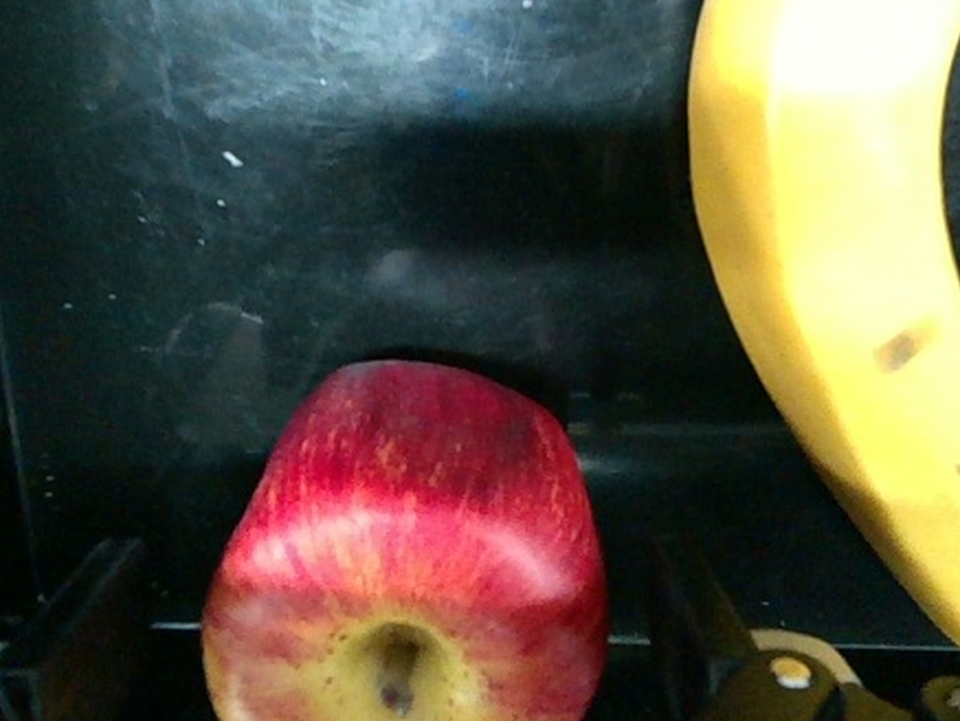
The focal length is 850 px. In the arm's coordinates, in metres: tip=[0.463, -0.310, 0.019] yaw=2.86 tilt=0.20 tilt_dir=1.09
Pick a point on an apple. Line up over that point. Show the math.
Apple: at (405, 546)
Spot straight below the gripper: (403, 555)
Gap right in the image ≈ 0.005 m
Gap up in the image ≈ 0.027 m
Image right, in the arm's axes = (cos(yaw), sin(yaw)) = (cos(2.86), sin(2.86)) = (-0.961, 0.278)
Image up, in the arm's axes = (-sin(yaw), cos(yaw)) = (-0.278, -0.961)
Move = gap right × image right + gap up × image up = 0.005 × (-0.961, 0.278) + 0.027 × (-0.278, -0.961) = (-0.012, -0.025) m
New position = tip + move = (0.463, -0.310) + (-0.012, -0.025) = (0.451, -0.335) m
Distance to move = √((-0.012)² + (-0.025)²) = 0.028 m
Already lined up (within 0.02 m)? 0.028 ≥ 0.02, so no
